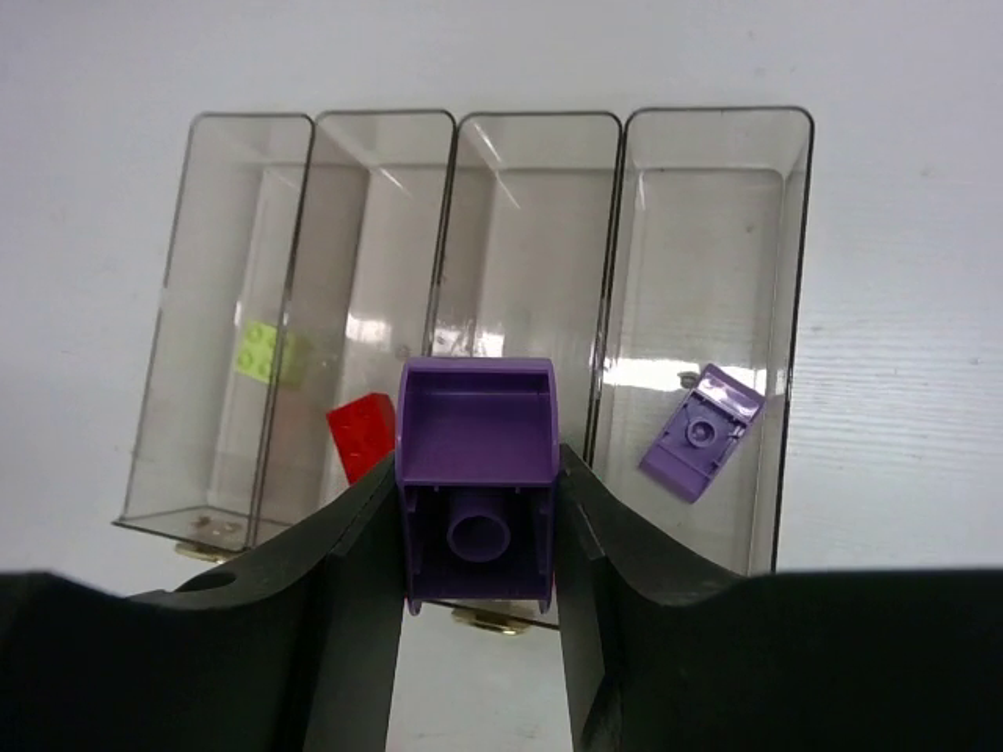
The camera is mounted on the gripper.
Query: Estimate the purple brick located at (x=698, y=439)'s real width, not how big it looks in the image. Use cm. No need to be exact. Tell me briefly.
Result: The purple brick located at (x=698, y=439) has a width of 3 centimeters.
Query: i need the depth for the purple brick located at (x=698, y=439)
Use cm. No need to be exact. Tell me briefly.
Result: In this image, the depth of the purple brick located at (x=698, y=439) is roughly 29 centimeters.
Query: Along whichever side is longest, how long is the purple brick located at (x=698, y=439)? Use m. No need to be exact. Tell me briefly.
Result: Measured along its longest side, the purple brick located at (x=698, y=439) is about 0.06 meters.
